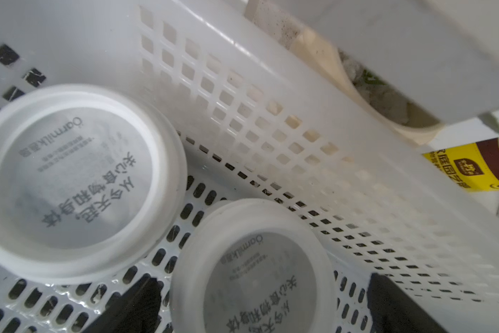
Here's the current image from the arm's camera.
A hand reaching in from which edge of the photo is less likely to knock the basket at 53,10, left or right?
Right

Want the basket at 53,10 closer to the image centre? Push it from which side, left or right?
Left

